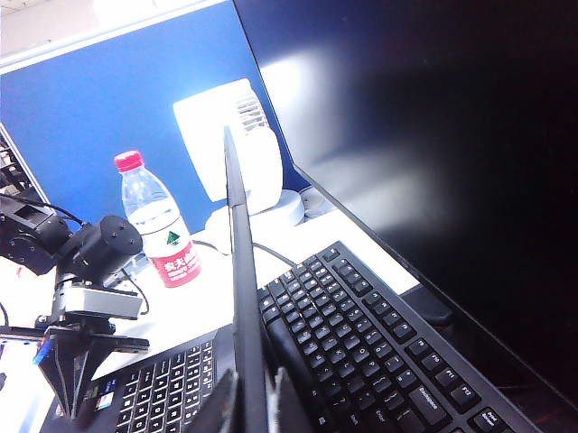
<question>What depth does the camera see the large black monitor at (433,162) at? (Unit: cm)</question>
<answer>~19.7 cm</answer>
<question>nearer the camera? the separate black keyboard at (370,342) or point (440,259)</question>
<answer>Point (440,259)</answer>
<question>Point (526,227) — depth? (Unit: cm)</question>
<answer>~15.1 cm</answer>
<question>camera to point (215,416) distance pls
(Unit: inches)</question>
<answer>~3.1 in</answer>
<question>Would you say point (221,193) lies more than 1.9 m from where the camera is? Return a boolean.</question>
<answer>False</answer>
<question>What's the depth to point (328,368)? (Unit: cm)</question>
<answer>~37.3 cm</answer>
